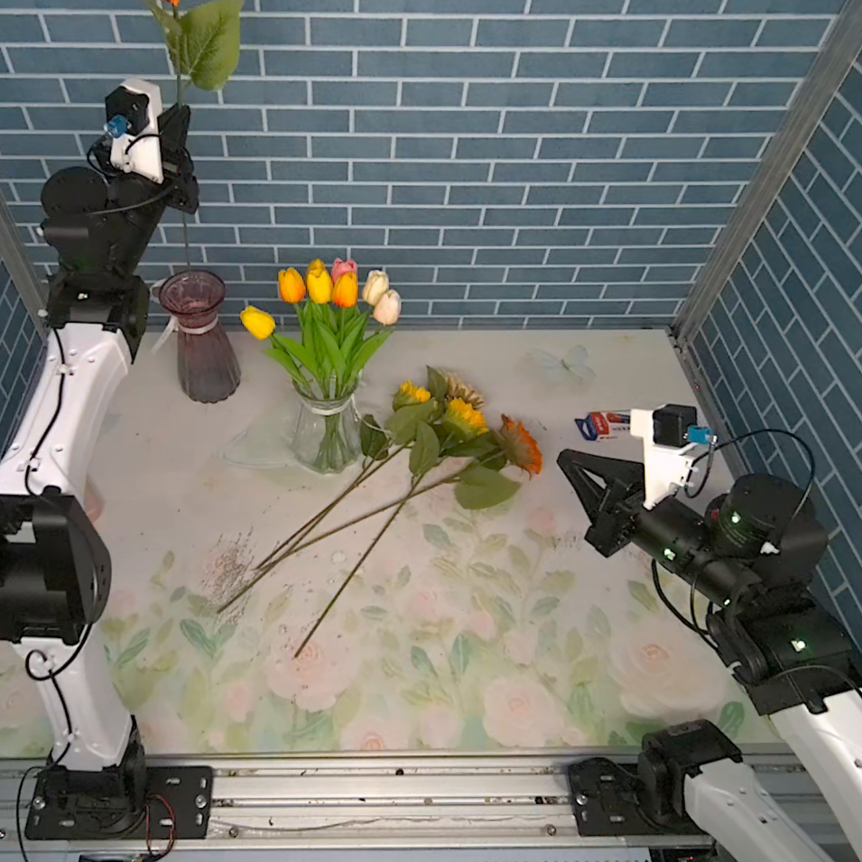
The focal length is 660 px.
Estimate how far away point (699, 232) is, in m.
1.12
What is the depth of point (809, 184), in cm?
95.1
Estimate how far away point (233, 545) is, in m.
0.96
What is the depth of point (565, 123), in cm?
96.5
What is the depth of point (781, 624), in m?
0.52
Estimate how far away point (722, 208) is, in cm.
107.0
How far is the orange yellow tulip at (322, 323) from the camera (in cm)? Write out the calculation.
Endpoints: (317, 259), (328, 387)
True size ≈ 18.2 cm
Size in pixels = sqrt((328 - 317)^2 + (387 - 259)^2) = 128 px
Depth = focal length * true size / size in pixels = 660 * 18.2 / 128 = 93.8 cm
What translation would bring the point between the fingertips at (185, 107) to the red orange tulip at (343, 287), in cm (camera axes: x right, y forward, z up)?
17.0, 12.9, -17.4
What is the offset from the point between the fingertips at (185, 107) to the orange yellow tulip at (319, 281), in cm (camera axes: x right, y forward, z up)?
14.0, 14.4, -16.3
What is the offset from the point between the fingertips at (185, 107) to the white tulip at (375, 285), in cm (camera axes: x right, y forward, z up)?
21.1, 15.2, -16.8
